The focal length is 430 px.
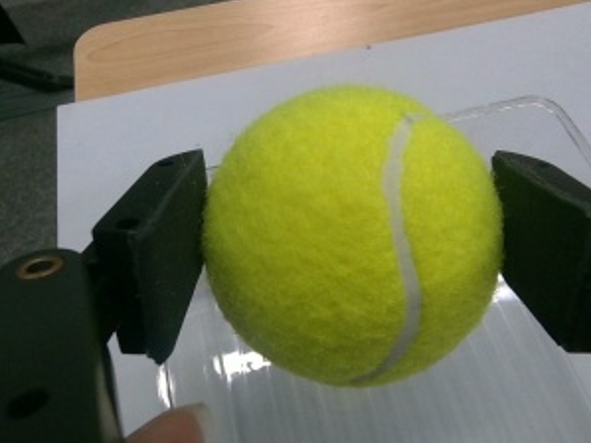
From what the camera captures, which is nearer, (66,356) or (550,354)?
(66,356)

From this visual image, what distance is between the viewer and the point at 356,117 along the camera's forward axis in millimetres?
88

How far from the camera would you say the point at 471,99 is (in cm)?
25.7

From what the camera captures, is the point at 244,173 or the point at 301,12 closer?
the point at 244,173

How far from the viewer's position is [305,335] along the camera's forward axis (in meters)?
0.087

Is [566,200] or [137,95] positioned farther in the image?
[137,95]

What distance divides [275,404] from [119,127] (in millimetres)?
188

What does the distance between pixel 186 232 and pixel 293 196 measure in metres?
0.027

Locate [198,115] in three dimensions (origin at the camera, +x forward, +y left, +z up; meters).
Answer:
(0.268, 0.059, 0.065)

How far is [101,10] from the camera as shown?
1.407 m

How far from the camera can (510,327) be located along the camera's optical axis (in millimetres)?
192

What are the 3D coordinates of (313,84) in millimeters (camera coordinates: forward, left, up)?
(272, -12, 87)

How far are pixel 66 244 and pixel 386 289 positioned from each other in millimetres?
206

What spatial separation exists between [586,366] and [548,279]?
0.137 m

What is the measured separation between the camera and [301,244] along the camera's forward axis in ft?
0.274

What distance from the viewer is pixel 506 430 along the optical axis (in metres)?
0.173

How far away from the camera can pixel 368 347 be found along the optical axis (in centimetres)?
8.6
